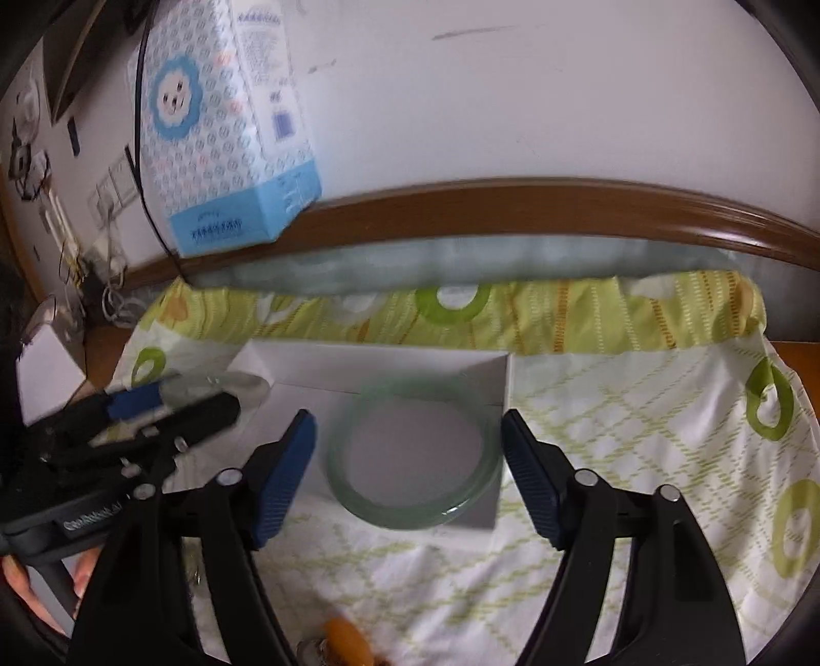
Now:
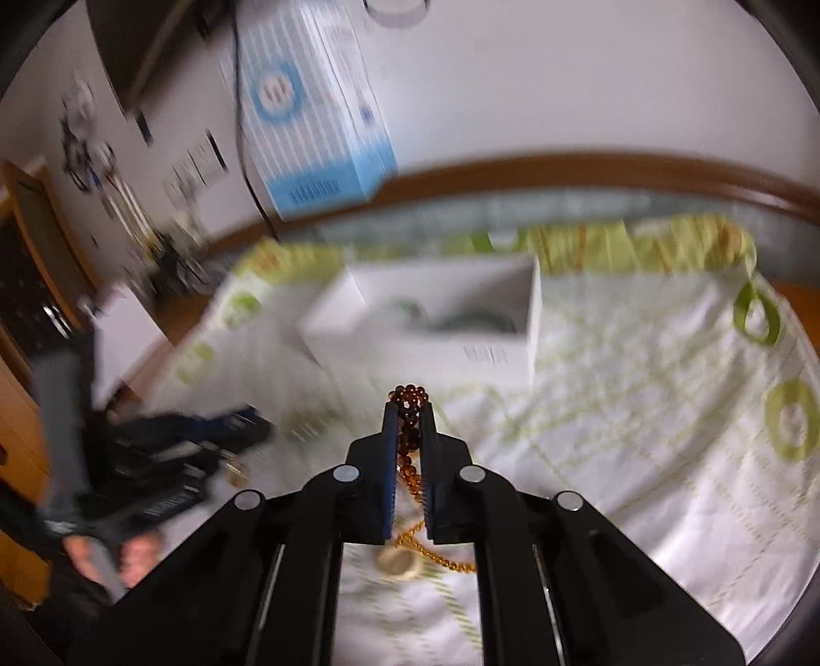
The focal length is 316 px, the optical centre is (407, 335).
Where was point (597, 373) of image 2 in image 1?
hidden
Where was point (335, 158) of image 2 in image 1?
[236, 188]
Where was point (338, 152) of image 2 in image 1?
[239, 181]
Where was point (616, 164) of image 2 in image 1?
[619, 204]
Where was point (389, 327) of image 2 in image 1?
hidden
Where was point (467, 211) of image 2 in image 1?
[411, 254]
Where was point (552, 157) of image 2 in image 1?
[533, 189]
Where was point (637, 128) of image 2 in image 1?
[644, 156]
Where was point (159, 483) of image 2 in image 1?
on the gripper
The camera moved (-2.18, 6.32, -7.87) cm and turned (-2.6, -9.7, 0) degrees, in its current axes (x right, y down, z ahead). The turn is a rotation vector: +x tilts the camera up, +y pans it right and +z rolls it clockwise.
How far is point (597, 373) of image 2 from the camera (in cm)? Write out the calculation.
Same point in image 1: hidden, so can't triangulate
Estimated depth ≈ 18.9 cm
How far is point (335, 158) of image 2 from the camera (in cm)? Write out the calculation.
Same point in image 1: (236, 188)
Lens distortion: too large to triangulate
Estimated depth ≈ 29.3 cm
